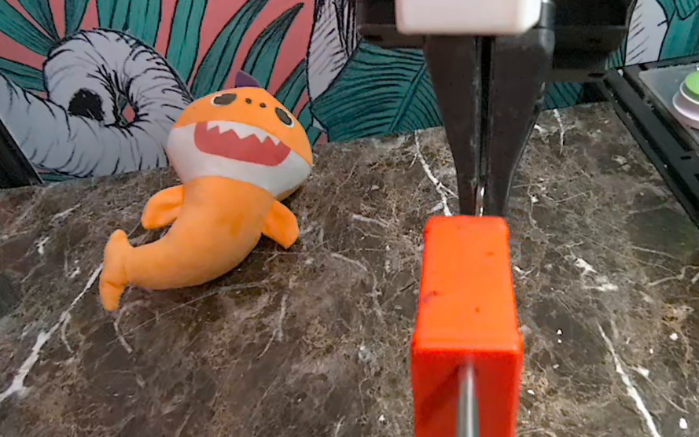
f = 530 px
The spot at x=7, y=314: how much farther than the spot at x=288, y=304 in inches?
2.7 in.
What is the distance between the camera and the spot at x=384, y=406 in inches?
14.2 in.
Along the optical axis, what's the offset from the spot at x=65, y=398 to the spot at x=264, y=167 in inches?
2.9 in.
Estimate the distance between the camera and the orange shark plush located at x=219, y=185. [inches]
19.5 in.
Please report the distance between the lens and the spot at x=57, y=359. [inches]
18.5 in.
